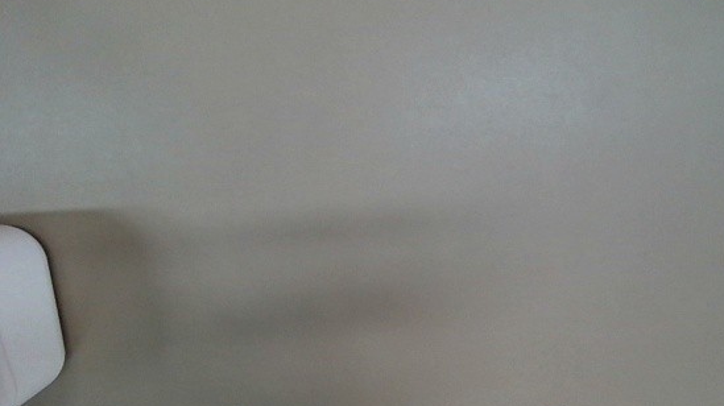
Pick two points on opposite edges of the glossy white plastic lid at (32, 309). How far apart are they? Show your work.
Physical size ≈ 17.0 cm
Endpoints: (32, 237), (32, 396)
Size in the image = 396 - 237 = 159 px
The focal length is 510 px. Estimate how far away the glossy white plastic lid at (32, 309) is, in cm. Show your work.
Depth = focal length × physical size / size in the image = 510 × 17.0 / 159 = 54.5 cm
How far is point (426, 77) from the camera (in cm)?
54.5
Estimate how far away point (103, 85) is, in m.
0.550
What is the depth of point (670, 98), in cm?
54.4
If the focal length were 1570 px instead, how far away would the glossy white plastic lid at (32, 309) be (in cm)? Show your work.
Depth = focal length × physical size / size in the image = 1570 × 17.0 / 159 = 167.9 cm
